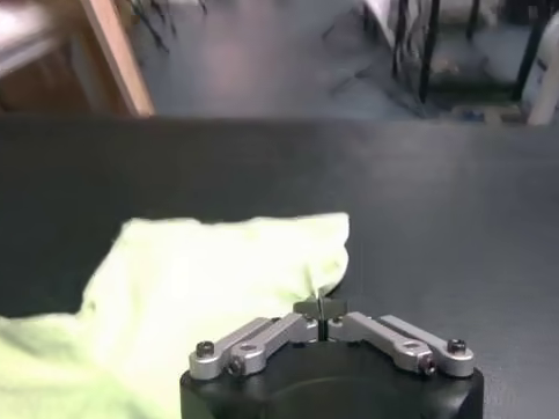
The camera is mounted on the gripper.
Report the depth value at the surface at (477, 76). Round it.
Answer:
220 cm.
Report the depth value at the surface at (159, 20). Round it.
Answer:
369 cm.
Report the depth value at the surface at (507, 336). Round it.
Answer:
20 cm.
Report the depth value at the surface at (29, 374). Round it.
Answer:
22 cm.
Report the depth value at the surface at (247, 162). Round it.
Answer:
35 cm.
